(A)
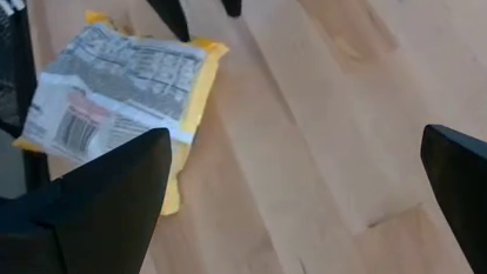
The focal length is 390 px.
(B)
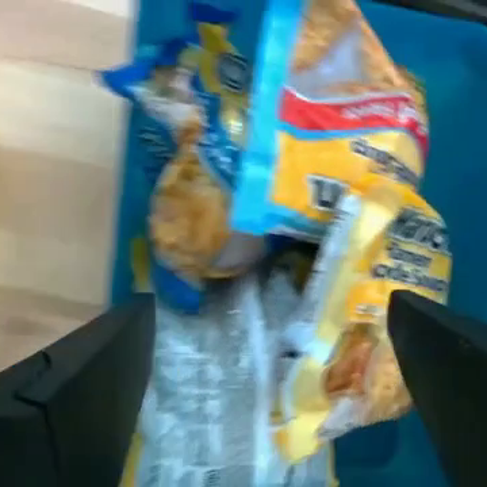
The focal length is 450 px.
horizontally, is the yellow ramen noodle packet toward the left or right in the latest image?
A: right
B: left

A

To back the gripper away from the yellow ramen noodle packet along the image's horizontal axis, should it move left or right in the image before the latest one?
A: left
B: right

B

